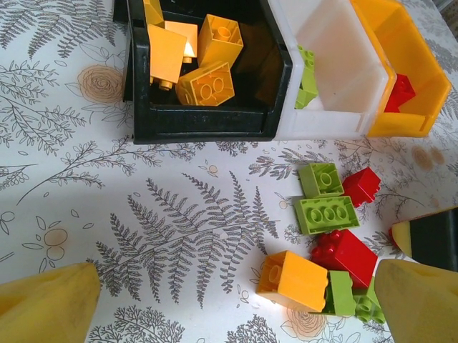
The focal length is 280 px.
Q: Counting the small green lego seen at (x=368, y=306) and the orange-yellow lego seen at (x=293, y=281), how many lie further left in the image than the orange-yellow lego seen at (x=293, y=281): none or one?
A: none
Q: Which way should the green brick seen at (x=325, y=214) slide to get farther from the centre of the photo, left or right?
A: right
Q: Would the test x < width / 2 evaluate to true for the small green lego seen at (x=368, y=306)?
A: no
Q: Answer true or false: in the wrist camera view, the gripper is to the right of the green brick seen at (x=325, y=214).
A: false
